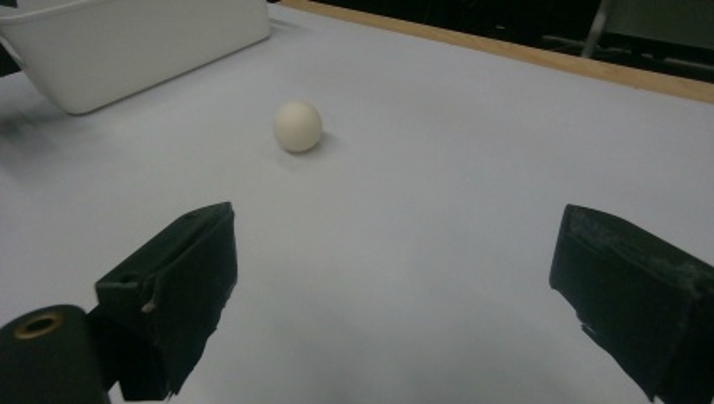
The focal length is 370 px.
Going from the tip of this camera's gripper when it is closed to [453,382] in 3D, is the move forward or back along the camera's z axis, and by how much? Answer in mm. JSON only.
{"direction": "forward", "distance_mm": 59}

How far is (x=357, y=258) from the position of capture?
0.741 feet

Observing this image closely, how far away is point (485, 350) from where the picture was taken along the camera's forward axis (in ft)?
0.59

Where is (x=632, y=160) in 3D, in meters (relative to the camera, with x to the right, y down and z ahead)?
(0.213, -0.032, 0.281)

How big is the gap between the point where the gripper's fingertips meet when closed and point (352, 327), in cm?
10.2

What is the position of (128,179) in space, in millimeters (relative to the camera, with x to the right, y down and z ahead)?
(-182, -18, 291)

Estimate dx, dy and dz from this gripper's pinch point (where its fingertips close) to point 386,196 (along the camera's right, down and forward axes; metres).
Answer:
(0.013, -0.010, 0.152)

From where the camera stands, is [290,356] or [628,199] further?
[628,199]

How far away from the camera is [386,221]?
24.7cm

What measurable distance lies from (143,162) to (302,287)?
19.3cm

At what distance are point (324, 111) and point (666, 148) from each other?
0.29 m

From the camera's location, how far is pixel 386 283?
21.2 centimetres

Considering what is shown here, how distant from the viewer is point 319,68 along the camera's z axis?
0.42 meters

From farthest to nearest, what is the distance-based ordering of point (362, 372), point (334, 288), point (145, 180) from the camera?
point (145, 180) → point (334, 288) → point (362, 372)

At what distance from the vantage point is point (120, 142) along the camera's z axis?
330 mm

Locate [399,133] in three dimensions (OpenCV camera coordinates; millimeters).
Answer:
(38, -59, 320)

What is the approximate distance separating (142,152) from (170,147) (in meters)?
0.02

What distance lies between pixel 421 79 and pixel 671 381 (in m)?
0.37

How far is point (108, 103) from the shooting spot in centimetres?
37.4

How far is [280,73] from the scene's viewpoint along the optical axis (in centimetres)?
41.7

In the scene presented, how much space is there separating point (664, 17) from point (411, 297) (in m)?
1.64

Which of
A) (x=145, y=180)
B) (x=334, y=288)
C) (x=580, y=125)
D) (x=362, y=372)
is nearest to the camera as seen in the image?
(x=362, y=372)

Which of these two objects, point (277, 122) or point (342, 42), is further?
point (342, 42)

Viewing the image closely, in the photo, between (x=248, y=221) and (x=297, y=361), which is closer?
(x=297, y=361)

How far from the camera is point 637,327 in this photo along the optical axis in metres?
0.07

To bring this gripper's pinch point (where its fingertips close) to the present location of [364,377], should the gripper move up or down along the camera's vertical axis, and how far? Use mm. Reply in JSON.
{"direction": "down", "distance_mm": 78}

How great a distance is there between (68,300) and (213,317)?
0.20 m
